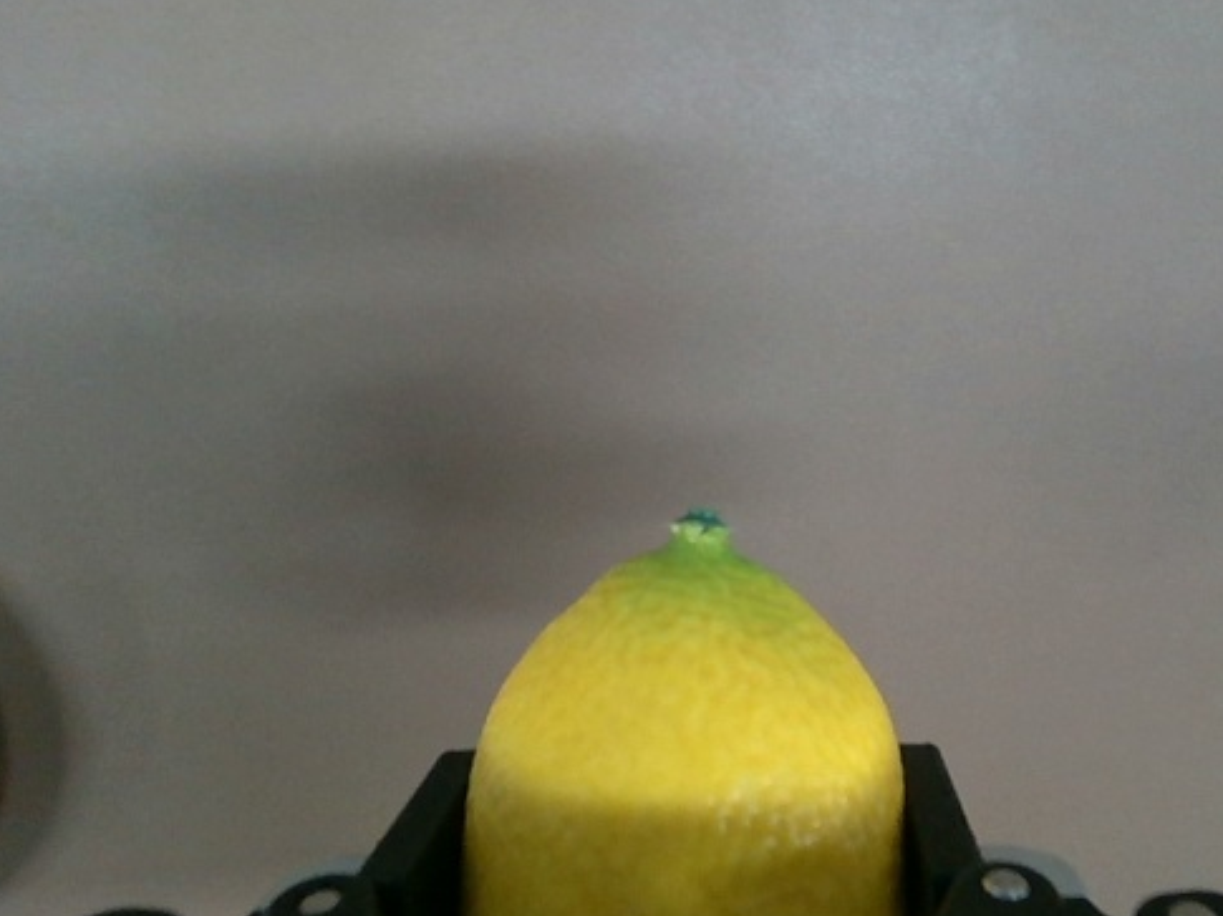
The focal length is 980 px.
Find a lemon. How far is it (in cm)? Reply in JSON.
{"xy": [684, 823], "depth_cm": 10.5}
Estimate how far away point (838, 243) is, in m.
0.345
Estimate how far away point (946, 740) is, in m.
0.400
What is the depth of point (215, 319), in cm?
33.3
